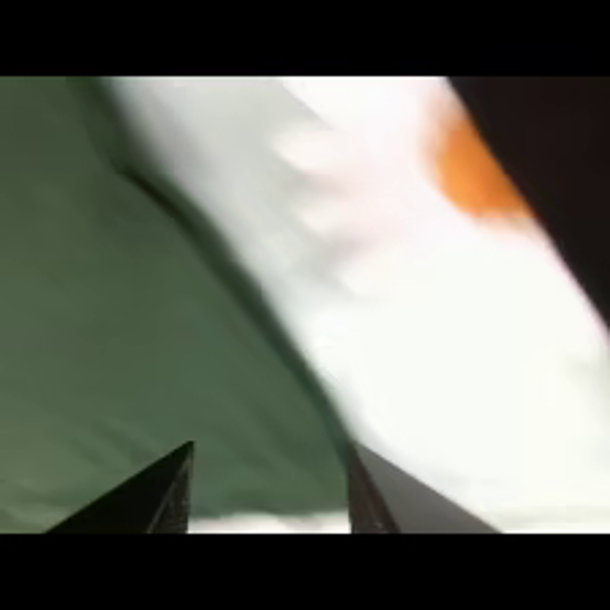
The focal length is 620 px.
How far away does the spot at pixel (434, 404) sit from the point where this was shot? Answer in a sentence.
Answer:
The depth is 229 mm.
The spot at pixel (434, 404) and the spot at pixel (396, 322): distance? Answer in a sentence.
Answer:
I get 36 mm.
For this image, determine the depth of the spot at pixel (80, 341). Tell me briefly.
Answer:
Close to 296 mm.
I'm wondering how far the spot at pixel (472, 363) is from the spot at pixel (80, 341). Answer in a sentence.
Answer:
They're about 179 mm apart.
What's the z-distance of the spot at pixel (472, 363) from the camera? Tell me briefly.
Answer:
About 213 mm.
